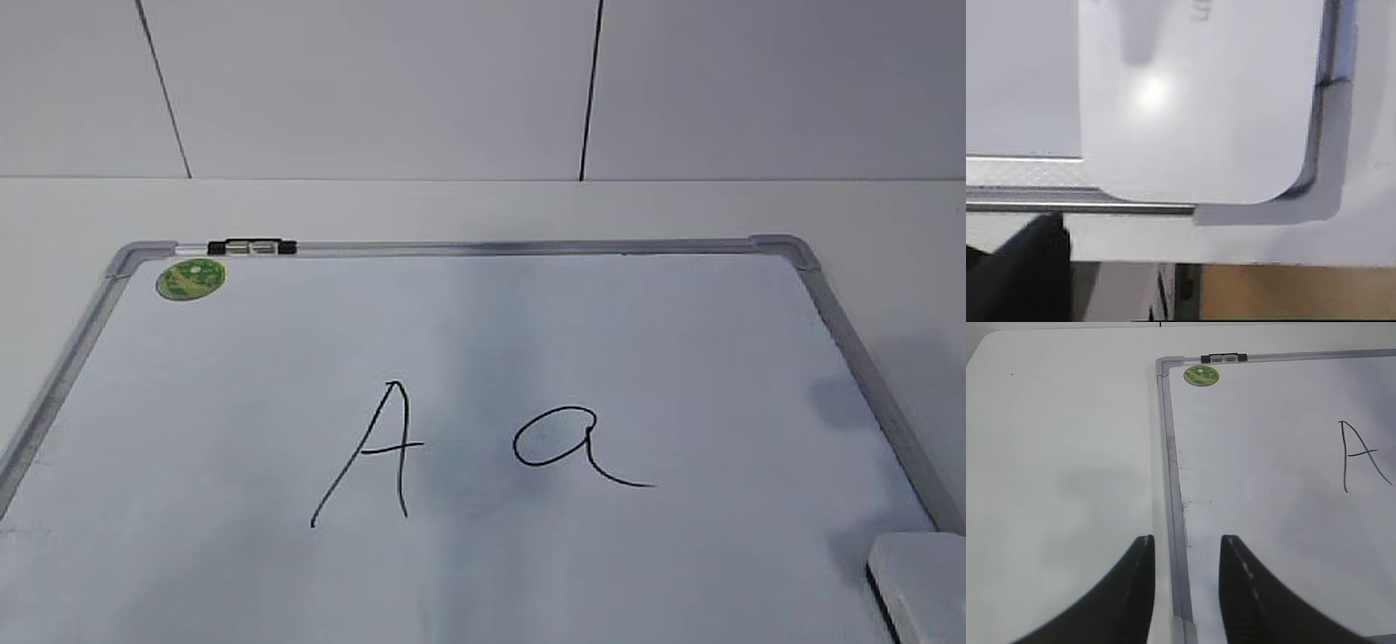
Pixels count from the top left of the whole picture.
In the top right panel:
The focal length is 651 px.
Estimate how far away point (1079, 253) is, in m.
0.229
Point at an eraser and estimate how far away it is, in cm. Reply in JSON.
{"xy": [1200, 21], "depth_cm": 16.2}
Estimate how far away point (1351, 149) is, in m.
0.223
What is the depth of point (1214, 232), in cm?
22.9
